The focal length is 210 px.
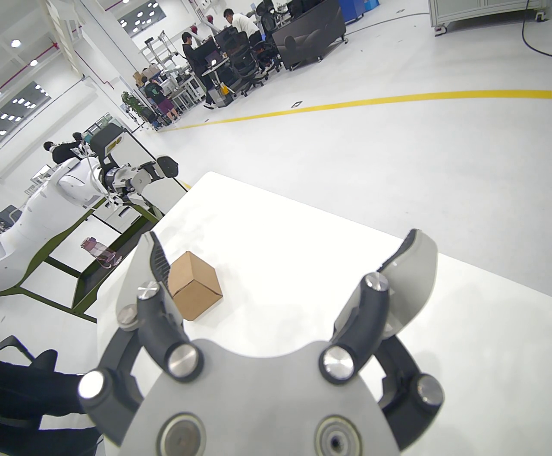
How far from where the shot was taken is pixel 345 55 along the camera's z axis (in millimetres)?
2842

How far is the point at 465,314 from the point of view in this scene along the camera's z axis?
0.205m

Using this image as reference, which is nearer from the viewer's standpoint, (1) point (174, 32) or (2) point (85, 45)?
(2) point (85, 45)

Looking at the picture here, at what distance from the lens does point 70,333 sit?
171.7cm

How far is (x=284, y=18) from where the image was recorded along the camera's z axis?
10.501 feet

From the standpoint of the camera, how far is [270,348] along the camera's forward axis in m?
0.288

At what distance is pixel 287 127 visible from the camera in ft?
7.184

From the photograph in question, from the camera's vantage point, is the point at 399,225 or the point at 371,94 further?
the point at 371,94

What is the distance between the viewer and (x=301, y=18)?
2.630 m

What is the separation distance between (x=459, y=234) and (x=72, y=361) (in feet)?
9.036

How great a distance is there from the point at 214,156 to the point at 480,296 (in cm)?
271.5

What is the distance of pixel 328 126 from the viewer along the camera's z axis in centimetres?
182.3

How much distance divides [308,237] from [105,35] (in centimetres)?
618.3

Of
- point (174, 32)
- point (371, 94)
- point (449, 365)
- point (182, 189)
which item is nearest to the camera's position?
point (449, 365)

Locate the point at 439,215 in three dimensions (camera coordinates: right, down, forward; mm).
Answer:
(744, 15, 888)

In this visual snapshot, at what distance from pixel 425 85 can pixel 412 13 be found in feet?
8.188

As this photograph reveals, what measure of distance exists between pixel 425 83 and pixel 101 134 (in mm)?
2136

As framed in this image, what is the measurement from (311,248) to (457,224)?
848mm

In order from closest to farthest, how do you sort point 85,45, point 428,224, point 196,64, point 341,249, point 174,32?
point 341,249
point 428,224
point 196,64
point 85,45
point 174,32

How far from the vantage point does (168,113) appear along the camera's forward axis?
4752 millimetres

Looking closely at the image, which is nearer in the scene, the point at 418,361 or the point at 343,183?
the point at 418,361

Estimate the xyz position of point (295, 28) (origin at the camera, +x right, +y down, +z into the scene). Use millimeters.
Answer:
(292, -2514, 2721)

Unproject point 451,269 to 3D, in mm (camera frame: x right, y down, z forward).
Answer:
(218, 71, 238)
